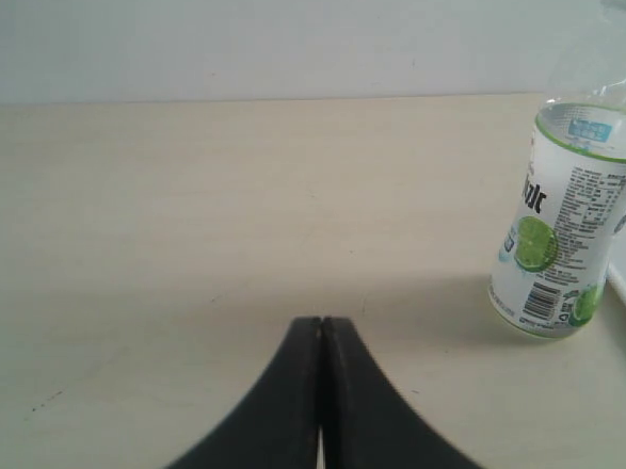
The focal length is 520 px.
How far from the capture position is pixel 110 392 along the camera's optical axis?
326 millimetres

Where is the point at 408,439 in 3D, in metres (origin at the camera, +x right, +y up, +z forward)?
(0.012, -0.027, 0.069)

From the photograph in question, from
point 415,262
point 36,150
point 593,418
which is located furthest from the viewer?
point 36,150

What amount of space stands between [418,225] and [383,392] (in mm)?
396

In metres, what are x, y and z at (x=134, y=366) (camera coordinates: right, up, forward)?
(-0.113, -0.084, 0.341)

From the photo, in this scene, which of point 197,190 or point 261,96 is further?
point 261,96

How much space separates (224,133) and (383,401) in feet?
1.773

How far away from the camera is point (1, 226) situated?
17.66 inches

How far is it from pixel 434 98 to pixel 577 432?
47.2cm

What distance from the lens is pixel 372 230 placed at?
0.458 m

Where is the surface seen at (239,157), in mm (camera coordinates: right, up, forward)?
(-77, 81, 550)

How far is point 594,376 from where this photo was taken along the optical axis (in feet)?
1.129

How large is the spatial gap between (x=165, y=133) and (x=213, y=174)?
0.104m

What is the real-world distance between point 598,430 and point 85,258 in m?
0.376

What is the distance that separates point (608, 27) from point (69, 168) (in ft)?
1.537

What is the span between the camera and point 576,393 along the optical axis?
0.334m

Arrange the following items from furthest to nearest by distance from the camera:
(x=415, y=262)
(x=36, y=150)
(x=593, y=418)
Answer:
1. (x=36, y=150)
2. (x=415, y=262)
3. (x=593, y=418)

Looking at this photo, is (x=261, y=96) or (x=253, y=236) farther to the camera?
(x=261, y=96)

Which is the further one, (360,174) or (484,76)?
(484,76)

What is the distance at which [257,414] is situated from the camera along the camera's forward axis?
0.242 feet

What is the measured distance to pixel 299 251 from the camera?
433 mm

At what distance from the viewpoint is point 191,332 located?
36.4 centimetres

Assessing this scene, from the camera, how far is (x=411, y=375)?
0.340 m
